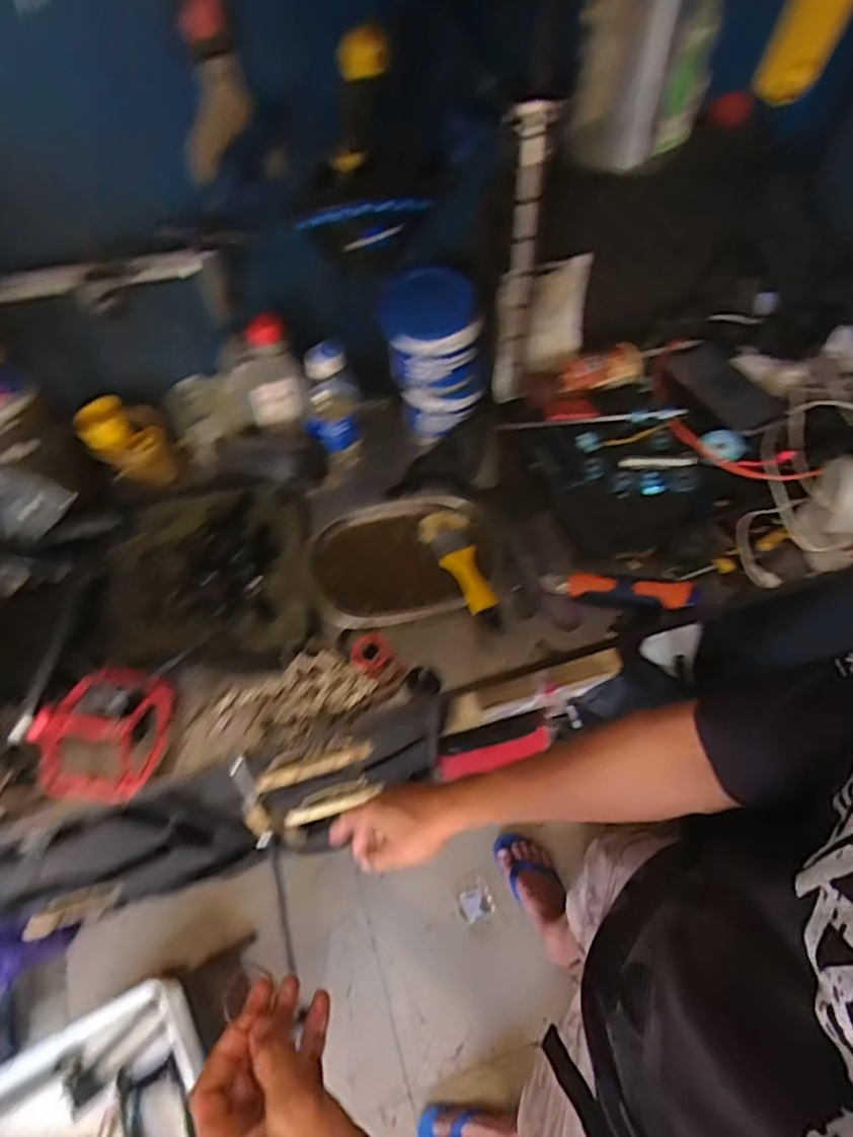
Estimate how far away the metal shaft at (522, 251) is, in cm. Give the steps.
Edge pixels: (538, 99), (496, 401)
Real span across the view ~ 32.3 cm
Span in pixels = sqrt((538 - 496)**2 + (401 - 99)**2) = 305 px
Focal length ~ 590 px
Distance = focal length * real span / span in pixels = 590 * 32.3 / 305 = 62.5 cm
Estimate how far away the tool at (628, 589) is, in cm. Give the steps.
Edge pixels: (541, 585), (695, 596)
Real span across the view ~ 16.9 cm
Span in pixels = sqrt((695 - 541)**2 + (596 - 585)**2) = 154 px
Distance = focal length * real span / span in pixels = 590 * 16.9 / 154 = 64.7 cm
